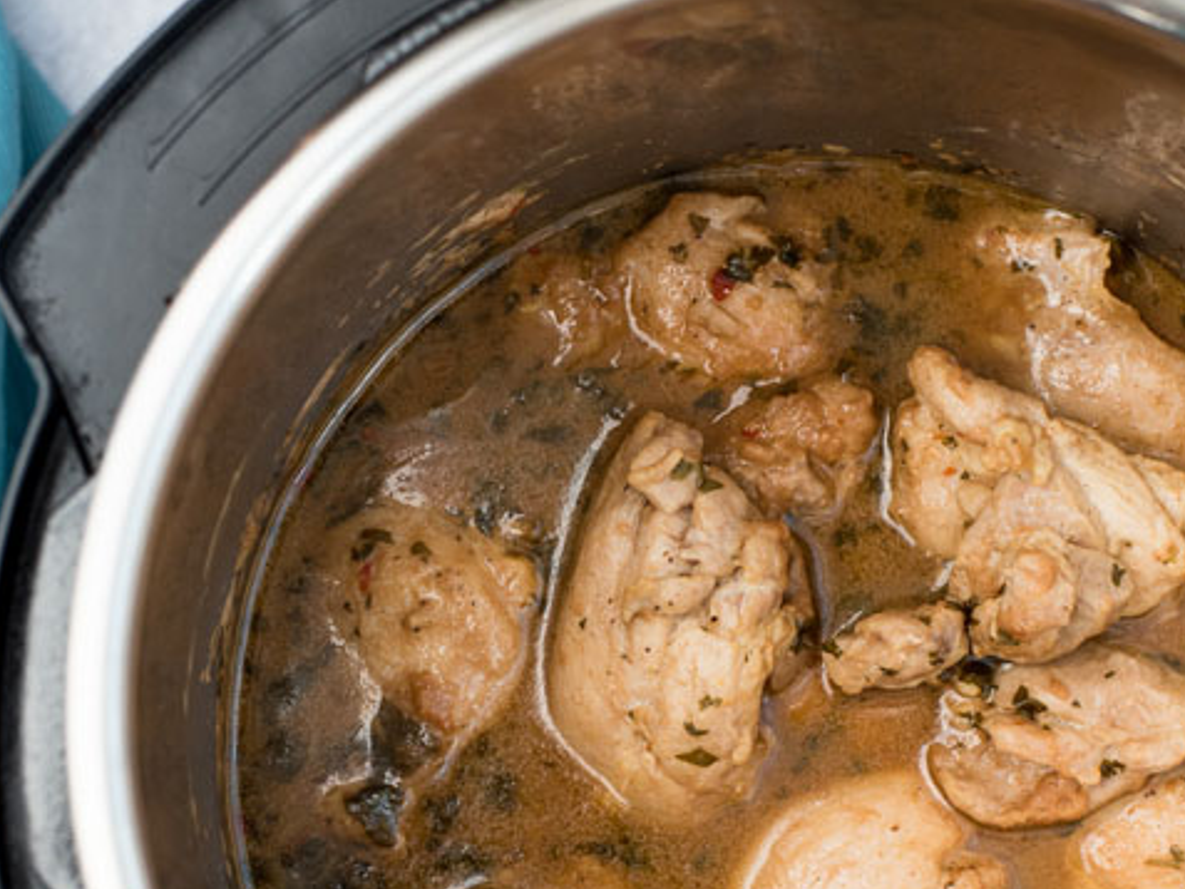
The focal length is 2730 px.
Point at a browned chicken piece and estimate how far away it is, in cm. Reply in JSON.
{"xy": [669, 627], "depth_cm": 52.9}
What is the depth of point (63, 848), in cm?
46.5
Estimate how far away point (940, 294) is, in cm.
55.6
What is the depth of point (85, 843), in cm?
45.3
